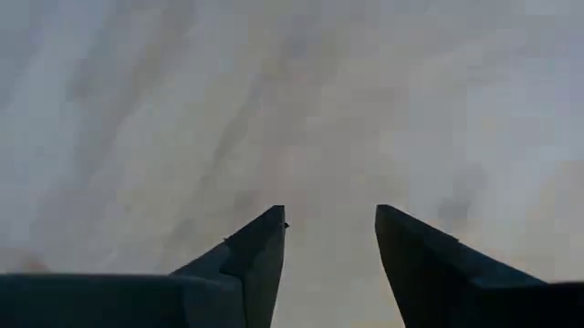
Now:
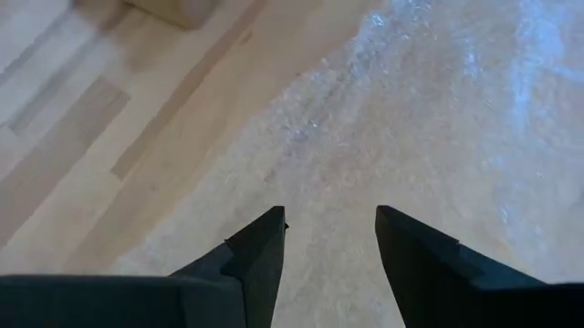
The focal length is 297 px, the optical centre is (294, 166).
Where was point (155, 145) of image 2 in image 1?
[128, 41]
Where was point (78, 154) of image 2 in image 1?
[27, 62]
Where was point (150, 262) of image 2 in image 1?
[151, 185]
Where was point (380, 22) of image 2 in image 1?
out of view
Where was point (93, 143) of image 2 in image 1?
[44, 46]
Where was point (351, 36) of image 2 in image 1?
out of view
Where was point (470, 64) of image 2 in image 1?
out of view
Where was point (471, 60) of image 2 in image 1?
out of view
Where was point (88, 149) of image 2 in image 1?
[40, 55]
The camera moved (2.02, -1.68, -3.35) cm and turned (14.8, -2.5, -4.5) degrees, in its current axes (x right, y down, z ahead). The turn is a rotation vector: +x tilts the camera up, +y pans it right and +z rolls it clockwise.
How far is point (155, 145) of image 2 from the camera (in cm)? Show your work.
Match in image 1: (128, 41)
Lens distortion: small
With the camera's turn undone = (128, 41) rotated by (-14.8, 2.5, 4.5) degrees = (162, 115)
Disparity in y = 115 - 145 = -30 px
Pixels from centre = 115 - 166 = -51 px
Depth = (focal length * move down - pixels from centre * move ahead) / disparity = (297 * (-1.68) - (-51) * (-3.35)) / (-30) = (-498.96 - 170.85) / (-30) = -669.81 / (-30) = 22.3 cm
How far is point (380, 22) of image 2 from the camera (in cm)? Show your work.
Match in image 1: out of view, so can't triangulate
Depth by eye: about 22.3 cm
